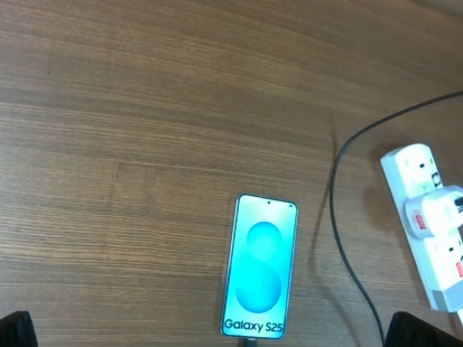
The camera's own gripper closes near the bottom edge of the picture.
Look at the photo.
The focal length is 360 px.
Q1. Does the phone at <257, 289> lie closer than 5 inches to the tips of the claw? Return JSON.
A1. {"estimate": false}

